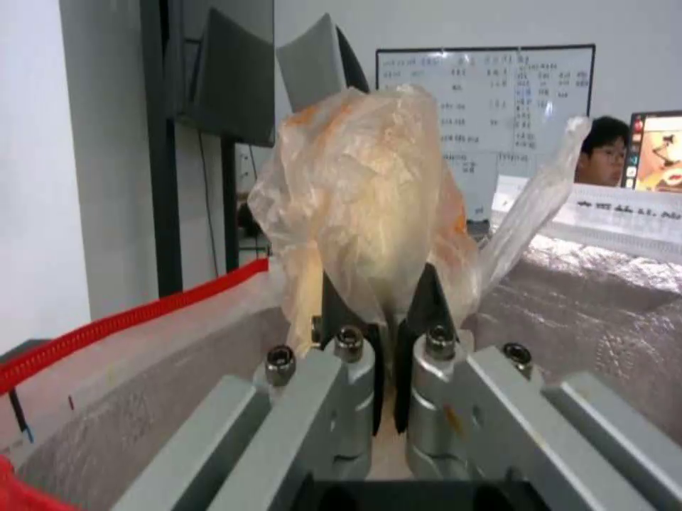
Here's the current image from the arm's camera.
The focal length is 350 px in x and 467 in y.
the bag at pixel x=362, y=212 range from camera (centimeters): 11.7
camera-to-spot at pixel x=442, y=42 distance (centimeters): 266.7
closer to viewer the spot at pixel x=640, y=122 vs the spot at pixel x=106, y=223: spot at pixel x=106, y=223
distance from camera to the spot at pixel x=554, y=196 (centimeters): 13.0
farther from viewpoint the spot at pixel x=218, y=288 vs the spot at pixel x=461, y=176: spot at pixel x=461, y=176
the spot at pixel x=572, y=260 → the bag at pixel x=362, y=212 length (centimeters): 20.0
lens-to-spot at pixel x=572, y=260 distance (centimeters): 24.2
